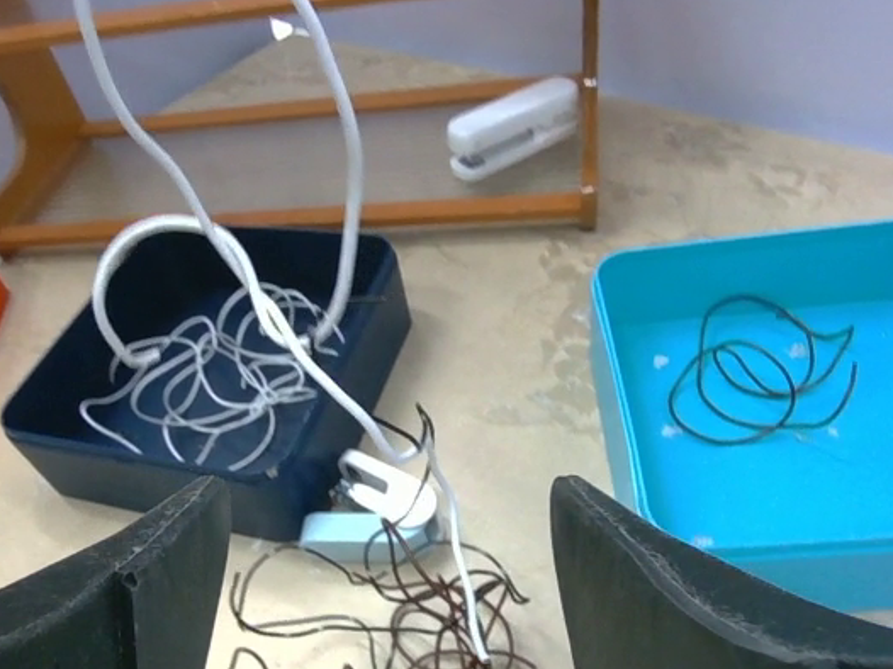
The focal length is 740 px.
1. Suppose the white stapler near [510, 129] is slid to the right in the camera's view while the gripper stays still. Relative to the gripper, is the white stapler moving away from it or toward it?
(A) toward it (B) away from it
B
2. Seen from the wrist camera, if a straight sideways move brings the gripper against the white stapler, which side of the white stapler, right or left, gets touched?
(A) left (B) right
A
